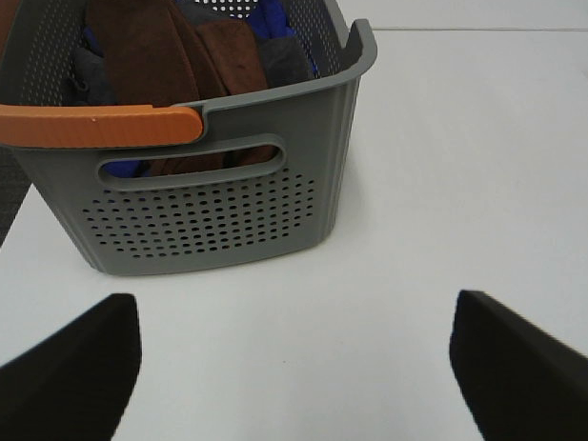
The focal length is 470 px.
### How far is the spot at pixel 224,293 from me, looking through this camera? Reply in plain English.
412 millimeters or so.

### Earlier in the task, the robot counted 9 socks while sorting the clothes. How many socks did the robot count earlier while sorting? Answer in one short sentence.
The robot counted 9 socks.

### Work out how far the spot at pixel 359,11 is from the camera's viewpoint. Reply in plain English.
Approximately 727 millimeters.

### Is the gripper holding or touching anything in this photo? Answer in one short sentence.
No gripper fingers can be seen, and nothing appears to be held.

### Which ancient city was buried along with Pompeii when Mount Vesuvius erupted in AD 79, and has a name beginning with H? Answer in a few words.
Herculaneum

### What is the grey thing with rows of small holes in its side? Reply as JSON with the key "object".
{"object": "basket"}

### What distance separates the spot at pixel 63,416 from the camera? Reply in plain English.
That's 85 millimeters.

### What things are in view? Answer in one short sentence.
There is a grey basket with an orange handle, some brown, blue and dark grey fabric in it, and a white surface under it.

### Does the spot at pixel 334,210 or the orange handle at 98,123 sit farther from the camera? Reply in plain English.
The farther one is the spot at pixel 334,210.

